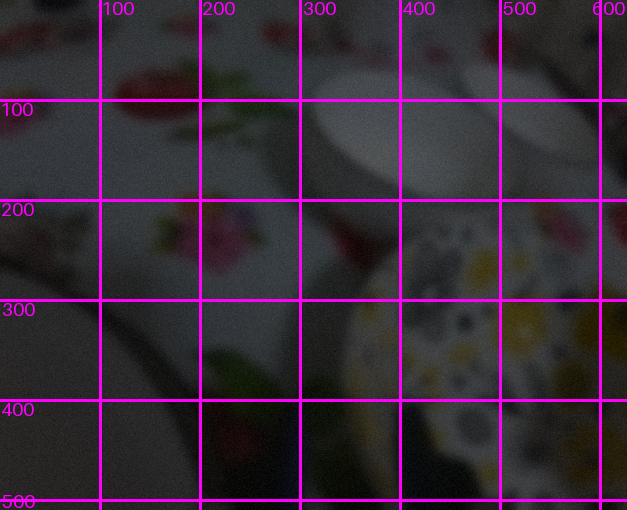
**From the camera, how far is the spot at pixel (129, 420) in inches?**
roughly 5.1 inches

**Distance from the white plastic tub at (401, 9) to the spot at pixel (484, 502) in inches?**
roughly 16.1 inches

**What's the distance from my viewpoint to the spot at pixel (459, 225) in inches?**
roughly 8.5 inches

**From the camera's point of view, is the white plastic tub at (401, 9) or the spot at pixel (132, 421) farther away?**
the white plastic tub at (401, 9)

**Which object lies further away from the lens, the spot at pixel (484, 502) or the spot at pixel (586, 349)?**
the spot at pixel (586, 349)

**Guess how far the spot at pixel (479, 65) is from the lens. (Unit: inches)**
roughly 13.0 inches

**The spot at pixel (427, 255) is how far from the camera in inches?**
roughly 8.1 inches

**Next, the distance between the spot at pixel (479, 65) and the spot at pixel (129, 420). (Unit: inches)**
roughly 12.9 inches

